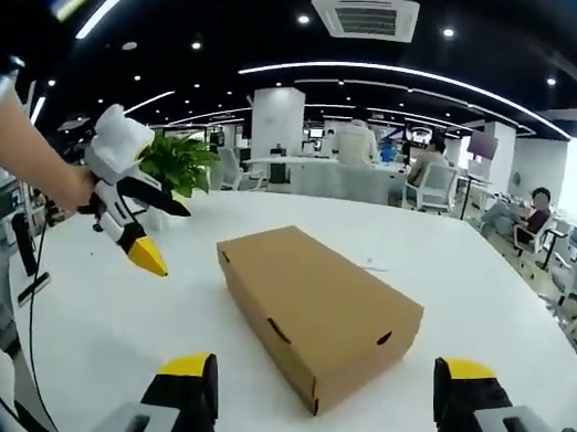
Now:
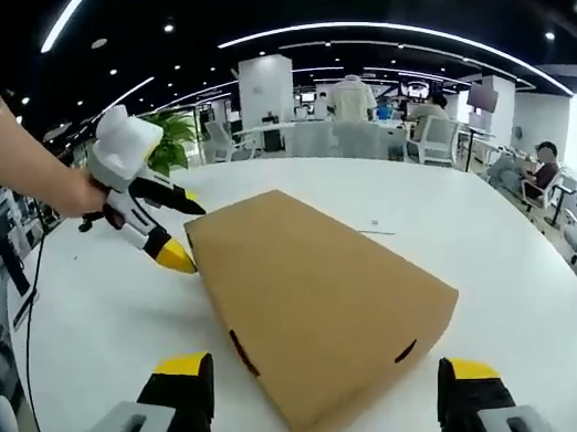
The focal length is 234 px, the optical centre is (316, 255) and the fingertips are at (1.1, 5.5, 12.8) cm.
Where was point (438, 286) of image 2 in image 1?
[407, 303]
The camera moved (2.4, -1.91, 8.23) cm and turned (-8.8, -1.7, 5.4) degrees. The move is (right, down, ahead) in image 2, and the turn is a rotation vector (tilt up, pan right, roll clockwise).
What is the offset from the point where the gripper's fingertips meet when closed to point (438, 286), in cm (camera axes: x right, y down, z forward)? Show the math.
Same point in image 1: (407, 303)
Lens distortion: large, but it mostly cancels out here
Corrected for the turn = (407, 303) rotated by (8.8, 1.7, -5.4) degrees = (416, 258)
Shift in y = 258 - 286 = -28 px
Pixels from centre = 258 - 255 = 3 px
Depth = (focal length · move down - pixels from centre · move ahead) / shift = (234 · (-1.91) - 3 · 8.23) / (-28) = (-446.94 - 24.69) / (-28) = -471.63 / (-28) = 16.8 cm
Right of the camera ≈ 9.7 cm
Down from the camera ≈ 2.5 cm
From the fingertips = (right, down, depth) - fingertips = (9.7, 2.5, 16.8) - (1.1, 5.5, 12.8) = (8.6, -3.0, 4.0) cm
Would closing now pinch that exact spot? no
